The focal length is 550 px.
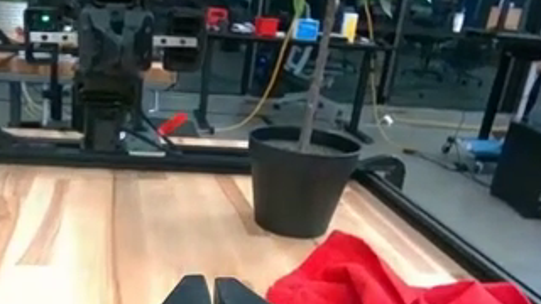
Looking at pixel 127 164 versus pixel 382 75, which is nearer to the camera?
pixel 127 164

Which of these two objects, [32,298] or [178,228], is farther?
[178,228]

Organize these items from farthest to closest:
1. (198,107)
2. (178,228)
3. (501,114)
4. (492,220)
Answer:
(501,114)
(198,107)
(492,220)
(178,228)

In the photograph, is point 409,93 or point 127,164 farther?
point 409,93

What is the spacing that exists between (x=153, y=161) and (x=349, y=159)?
28.9cm

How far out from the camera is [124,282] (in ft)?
1.469

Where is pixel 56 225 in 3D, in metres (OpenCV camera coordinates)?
(-0.218, 0.074, 0.533)

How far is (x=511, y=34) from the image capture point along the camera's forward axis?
15.133 ft

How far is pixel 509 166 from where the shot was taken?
3.917m

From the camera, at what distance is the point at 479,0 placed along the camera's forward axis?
489.8cm

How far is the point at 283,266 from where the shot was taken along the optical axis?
0.527 m

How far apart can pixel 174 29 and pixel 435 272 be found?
1.182 ft

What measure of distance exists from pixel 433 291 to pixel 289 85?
195.69 inches

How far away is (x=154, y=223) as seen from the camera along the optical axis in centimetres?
57.6

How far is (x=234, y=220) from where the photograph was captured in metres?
0.620

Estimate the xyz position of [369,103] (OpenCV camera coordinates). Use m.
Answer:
(0.898, -0.437, 5.499)

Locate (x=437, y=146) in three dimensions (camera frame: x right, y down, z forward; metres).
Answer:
(1.408, -0.034, 5.122)

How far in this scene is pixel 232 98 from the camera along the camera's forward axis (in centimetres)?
521.4

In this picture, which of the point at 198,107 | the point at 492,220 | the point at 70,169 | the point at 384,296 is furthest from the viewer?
the point at 198,107

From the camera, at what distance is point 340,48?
4.843 m

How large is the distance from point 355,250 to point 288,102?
4.921 m

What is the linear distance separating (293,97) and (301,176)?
484.4 centimetres

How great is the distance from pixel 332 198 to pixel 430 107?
5152mm
